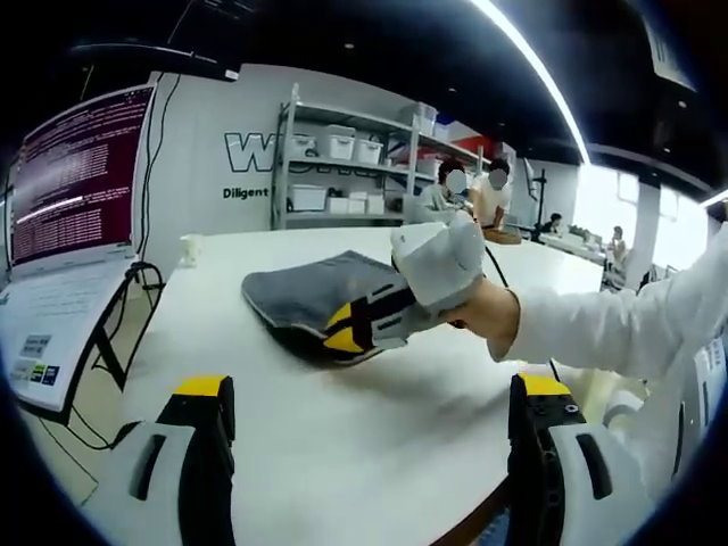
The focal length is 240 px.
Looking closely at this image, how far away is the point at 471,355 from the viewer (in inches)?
12.39

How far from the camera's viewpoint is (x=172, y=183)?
5.772 ft

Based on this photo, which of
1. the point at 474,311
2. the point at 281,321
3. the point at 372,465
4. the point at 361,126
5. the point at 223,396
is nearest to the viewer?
the point at 223,396

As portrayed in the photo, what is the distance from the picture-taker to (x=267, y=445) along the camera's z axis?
0.525ft

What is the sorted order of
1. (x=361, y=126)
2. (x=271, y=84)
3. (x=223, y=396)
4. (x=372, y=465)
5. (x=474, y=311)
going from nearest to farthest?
(x=223, y=396) < (x=372, y=465) < (x=474, y=311) < (x=271, y=84) < (x=361, y=126)

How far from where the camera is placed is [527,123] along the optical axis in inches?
120.26

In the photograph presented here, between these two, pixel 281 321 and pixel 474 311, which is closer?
pixel 474 311

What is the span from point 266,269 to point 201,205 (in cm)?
225.5

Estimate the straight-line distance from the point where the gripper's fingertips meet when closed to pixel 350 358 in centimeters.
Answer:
17.6

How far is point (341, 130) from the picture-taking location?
2.09 metres

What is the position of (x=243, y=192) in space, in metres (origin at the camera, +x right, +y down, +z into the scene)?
(-1.387, -0.894, 2.330)

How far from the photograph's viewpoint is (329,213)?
2.48 metres

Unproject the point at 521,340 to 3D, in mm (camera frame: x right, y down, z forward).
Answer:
(150, 66, 195)

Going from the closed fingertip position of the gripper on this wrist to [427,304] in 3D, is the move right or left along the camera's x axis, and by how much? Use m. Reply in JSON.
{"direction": "right", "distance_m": 0.053}

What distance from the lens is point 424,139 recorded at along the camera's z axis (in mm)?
2826

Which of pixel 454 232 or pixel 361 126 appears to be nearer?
pixel 454 232

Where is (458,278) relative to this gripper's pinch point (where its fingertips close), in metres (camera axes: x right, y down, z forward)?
(0.074, -0.046, 0.057)

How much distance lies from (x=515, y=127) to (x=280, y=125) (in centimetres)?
419.1

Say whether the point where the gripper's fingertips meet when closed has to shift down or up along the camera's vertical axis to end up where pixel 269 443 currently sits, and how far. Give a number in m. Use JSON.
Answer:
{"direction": "down", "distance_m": 0.102}

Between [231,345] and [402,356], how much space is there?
238mm

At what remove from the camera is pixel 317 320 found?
36.0 cm

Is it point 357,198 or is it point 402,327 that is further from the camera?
point 357,198

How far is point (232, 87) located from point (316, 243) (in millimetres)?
2537

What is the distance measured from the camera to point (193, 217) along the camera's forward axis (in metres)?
2.06

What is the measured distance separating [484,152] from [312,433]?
5.57 meters

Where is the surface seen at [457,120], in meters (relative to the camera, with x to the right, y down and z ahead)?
(1.686, -2.876, 3.642)

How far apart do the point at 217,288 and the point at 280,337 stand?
24.0cm
